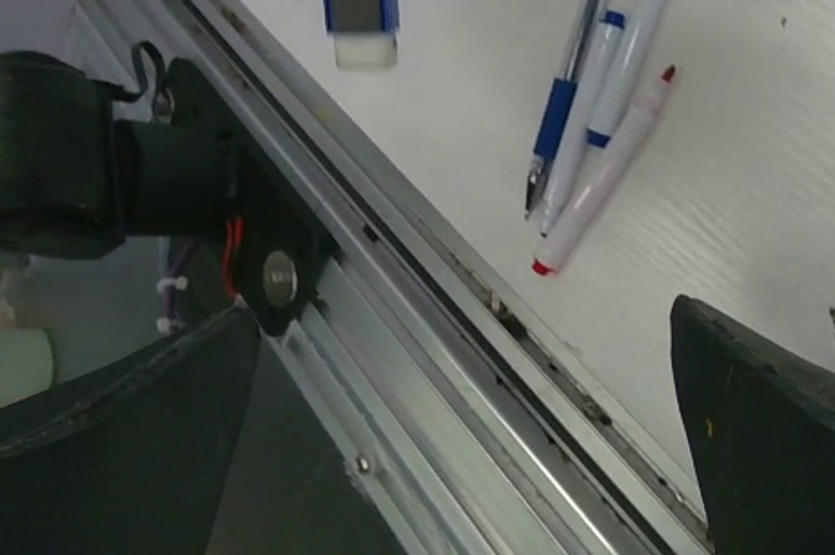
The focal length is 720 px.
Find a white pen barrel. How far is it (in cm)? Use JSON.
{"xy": [574, 144], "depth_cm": 26.2}
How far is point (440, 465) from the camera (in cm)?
31.0
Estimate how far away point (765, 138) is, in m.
0.220
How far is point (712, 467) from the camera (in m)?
0.121
